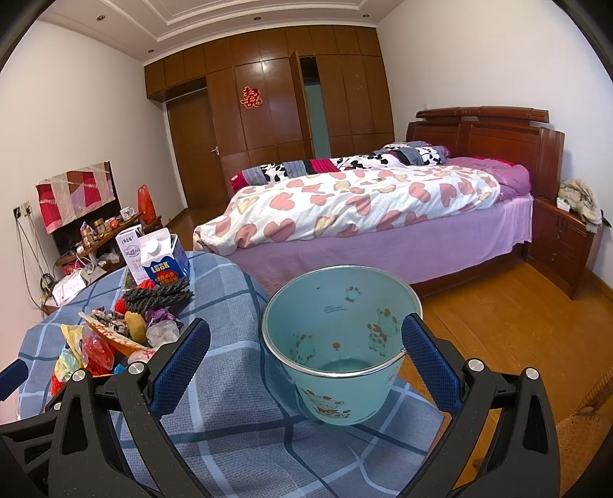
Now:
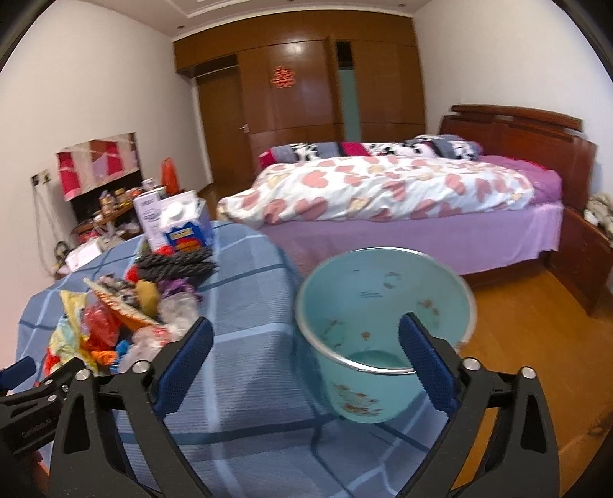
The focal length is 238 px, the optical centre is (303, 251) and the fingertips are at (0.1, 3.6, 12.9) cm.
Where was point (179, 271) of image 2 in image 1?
[161, 302]
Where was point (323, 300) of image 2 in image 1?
[289, 318]
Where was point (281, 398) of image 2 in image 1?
[252, 402]
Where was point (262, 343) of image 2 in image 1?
[234, 358]
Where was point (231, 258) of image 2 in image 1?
[205, 286]
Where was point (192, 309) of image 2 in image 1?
[175, 334]
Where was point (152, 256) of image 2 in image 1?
[137, 290]
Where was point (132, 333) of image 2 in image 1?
[126, 357]
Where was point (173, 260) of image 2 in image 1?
[155, 292]
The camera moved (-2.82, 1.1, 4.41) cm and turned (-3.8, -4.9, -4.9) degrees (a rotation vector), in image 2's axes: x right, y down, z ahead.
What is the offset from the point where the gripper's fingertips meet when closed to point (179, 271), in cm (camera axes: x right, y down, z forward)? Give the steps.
In image 1: (161, 302)
Lens distortion: too large to triangulate
Estimated depth ≈ 27.1 cm
Right of the camera ≈ -15.8 cm
Down from the camera ≈ 2.6 cm
From the fingertips = (right, down, depth) − fingertips = (-15.8, 2.6, 27.1) − (0.1, 3.6, 12.9) = (-15.9, -1.0, 14.2) cm
Would the fingertips close on that exact spot? no
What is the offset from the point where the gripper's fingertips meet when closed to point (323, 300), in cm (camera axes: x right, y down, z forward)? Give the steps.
In image 1: (289, 318)
Lens distortion: too large to triangulate
Estimated depth ≈ 34.6 cm
Right of the camera ≈ 3.0 cm
Down from the camera ≈ 7.3 cm
From the fingertips = (right, down, depth) − fingertips = (3.0, 7.3, 34.6) − (0.1, 3.6, 12.9) = (2.9, 3.7, 21.7) cm
Would the fingertips close on that exact spot? no
